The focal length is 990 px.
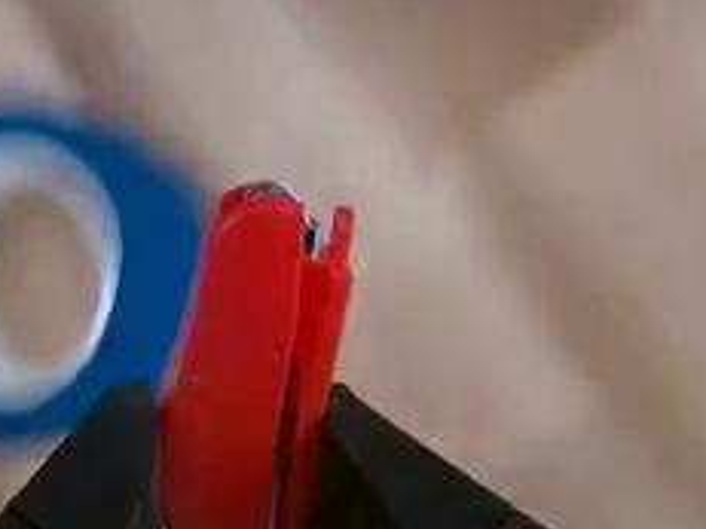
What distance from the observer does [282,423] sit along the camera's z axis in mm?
96

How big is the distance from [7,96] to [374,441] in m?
0.132

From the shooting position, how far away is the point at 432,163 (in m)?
0.177

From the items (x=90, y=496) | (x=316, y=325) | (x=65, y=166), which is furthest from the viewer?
(x=65, y=166)

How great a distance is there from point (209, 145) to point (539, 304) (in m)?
0.064

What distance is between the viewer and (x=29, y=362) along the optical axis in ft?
0.620

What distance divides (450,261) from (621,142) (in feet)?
0.108

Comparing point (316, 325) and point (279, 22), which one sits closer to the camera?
point (316, 325)

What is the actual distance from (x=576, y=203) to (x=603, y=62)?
23 mm

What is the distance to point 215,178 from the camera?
0.183 meters

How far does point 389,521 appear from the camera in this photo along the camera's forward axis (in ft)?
0.247

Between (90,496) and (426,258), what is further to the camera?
(426,258)

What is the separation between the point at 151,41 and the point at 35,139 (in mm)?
34

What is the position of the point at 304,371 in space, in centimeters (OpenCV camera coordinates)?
(-0.5, 1.0, 9.6)

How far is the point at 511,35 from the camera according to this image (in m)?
0.175

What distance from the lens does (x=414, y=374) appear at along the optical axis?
176 mm

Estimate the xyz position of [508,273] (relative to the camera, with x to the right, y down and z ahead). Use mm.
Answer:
(25, 1, 174)

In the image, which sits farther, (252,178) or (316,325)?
(252,178)

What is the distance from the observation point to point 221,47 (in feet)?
0.601

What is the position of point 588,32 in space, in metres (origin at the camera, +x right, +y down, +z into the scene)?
(0.037, -0.038, 0.173)

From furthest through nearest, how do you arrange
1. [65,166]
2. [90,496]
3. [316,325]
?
[65,166], [316,325], [90,496]

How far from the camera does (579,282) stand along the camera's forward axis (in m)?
0.172
